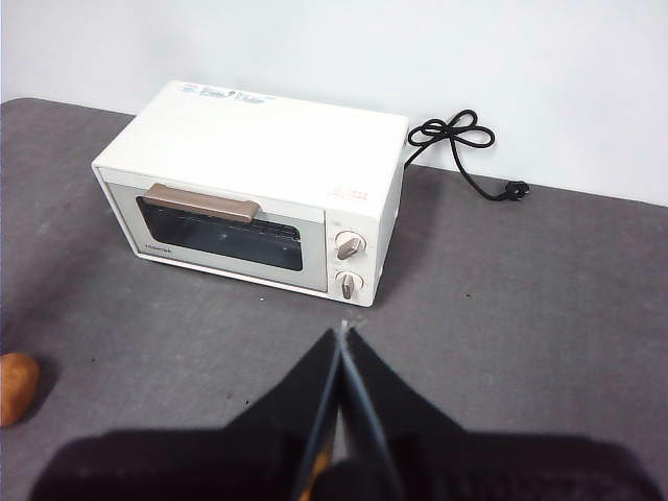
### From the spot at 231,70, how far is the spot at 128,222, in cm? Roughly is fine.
They're about 37 cm apart.

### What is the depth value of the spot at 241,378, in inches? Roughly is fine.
24 in from the camera.

